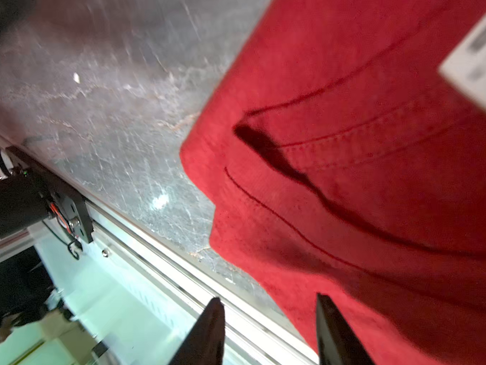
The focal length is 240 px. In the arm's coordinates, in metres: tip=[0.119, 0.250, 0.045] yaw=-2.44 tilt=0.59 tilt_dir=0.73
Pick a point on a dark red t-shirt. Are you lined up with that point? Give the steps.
Dark red t-shirt: at (395, 203)
Where the gripper would land: (301, 261)
Error right in the image ~ 0.031 m
Error up in the image ~ 0.040 m
Image right, in the arm's axes = (cos(yaw), sin(yaw)) = (cos(-2.44), sin(-2.44)) = (-0.764, -0.645)
Image up, in the arm's axes = (-sin(yaw), cos(yaw)) = (0.645, -0.764)
Move = error right * image right + error up * image up = 0.031 * (-0.764, -0.645) + 0.040 * (0.645, -0.764) = (0.002, -0.051) m
Target = tip + move = (0.119, 0.250) + (0.002, -0.051) = (0.121, 0.199) m
Distance to move = sqrt(0.002**2 + (-0.051)**2) = 0.051 m
Lined up (within 0.02 m)? 0.051 >= 0.02, so no
